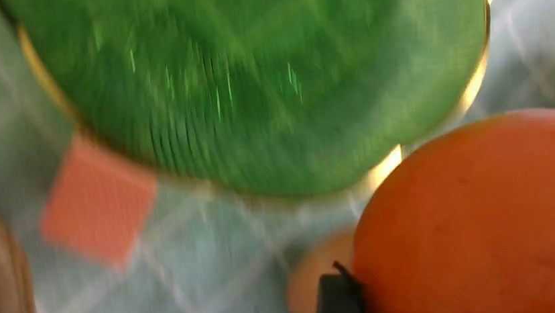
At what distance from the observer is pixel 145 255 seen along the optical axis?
0.27 m

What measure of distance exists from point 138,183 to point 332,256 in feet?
0.32

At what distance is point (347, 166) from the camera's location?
0.29 metres

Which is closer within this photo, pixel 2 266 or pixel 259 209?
pixel 2 266

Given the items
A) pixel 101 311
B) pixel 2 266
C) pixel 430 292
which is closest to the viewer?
pixel 430 292

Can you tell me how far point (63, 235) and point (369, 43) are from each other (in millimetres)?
185

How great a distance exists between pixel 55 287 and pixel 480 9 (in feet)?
0.81

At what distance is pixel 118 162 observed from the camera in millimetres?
232

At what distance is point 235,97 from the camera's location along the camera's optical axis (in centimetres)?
29.3

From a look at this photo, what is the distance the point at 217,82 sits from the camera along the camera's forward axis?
292 millimetres

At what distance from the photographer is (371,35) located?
0.32m

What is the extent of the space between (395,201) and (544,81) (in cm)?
32.3

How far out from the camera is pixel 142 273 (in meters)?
0.27

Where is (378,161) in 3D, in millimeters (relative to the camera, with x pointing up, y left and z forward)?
(-2, -48, 289)

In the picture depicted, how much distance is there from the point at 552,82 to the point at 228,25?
216 millimetres

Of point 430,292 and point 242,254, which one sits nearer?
point 430,292

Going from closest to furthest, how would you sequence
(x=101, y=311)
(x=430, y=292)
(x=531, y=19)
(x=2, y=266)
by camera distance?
(x=430, y=292), (x=2, y=266), (x=101, y=311), (x=531, y=19)

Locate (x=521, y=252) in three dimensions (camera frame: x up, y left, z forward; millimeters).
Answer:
(-13, -34, 86)

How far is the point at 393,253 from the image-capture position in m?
0.10

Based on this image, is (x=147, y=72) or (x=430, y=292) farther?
(x=147, y=72)

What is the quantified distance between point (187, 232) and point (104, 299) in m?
0.05

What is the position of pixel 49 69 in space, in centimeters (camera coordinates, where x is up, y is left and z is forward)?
(3.4, 9.0, 23.6)

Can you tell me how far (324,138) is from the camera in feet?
0.97
